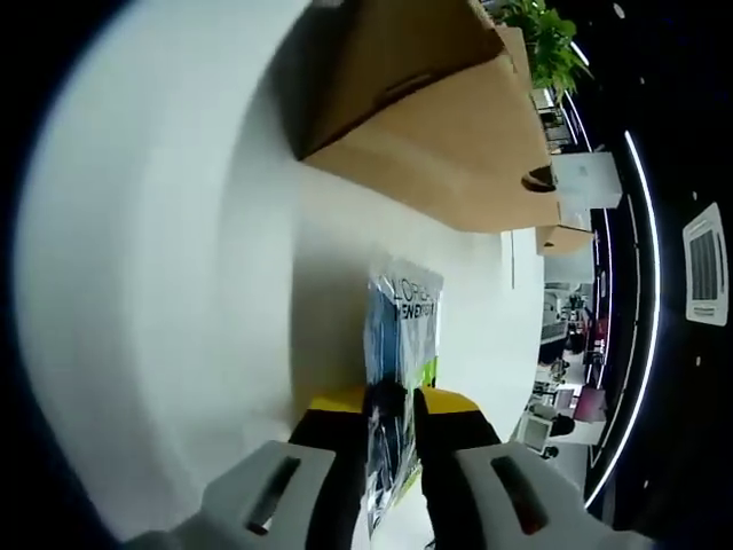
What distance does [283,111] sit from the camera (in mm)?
92

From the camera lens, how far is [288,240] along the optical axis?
0.099 metres

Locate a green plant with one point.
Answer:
[538,29]

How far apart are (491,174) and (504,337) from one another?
317mm

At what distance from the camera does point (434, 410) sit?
82 mm

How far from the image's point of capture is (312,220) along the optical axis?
4.19 inches

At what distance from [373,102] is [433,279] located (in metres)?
0.136

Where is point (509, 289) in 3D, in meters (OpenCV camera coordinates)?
(0.201, 0.015, 0.352)

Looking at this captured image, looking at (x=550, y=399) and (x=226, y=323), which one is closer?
(x=226, y=323)

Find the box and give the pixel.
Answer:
[435,126]

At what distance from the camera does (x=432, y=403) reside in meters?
0.088

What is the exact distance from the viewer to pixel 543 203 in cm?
11.7

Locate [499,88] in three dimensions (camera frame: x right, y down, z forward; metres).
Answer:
(0.032, -0.053, 0.045)

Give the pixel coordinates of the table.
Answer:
(172, 229)

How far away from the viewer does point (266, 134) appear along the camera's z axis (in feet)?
0.289

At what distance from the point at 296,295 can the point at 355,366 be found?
0.174 ft

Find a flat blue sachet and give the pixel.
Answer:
[401, 315]

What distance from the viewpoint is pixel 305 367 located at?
0.343ft

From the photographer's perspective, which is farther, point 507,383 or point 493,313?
point 507,383

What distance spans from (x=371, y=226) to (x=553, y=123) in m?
6.397

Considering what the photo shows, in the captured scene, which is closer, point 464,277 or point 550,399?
point 464,277
